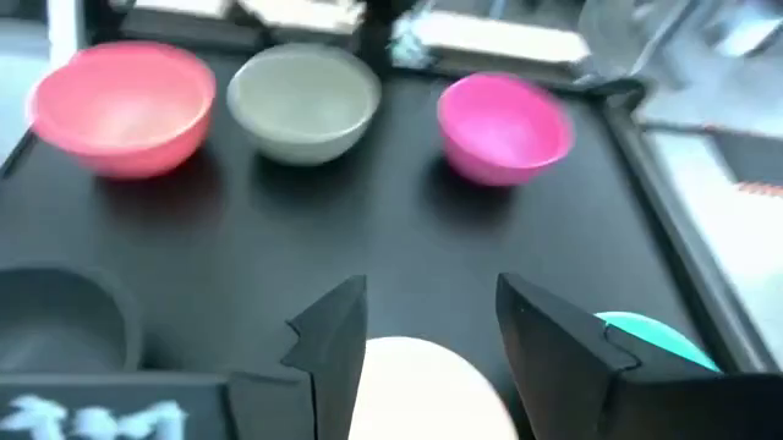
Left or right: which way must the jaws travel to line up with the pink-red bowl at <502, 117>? right
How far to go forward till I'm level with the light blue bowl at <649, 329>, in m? 0.18 metres.
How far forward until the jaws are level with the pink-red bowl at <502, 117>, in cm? Around 43 centimetres to go.
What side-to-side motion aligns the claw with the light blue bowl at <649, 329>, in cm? About 21 centimetres right, I think.
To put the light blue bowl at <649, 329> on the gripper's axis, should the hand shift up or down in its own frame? Move the gripper down.
